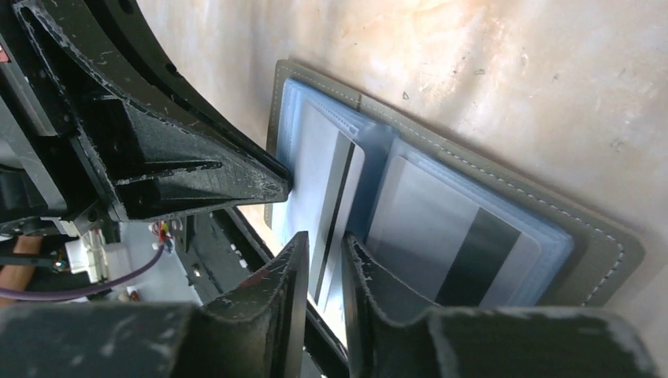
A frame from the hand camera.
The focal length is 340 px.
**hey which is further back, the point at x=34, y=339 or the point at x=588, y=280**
the point at x=588, y=280

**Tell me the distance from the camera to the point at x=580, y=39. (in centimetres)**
8.3 centimeters

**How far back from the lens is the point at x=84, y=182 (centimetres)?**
15.7 centimeters

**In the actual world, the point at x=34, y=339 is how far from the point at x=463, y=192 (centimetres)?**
9.6 centimeters

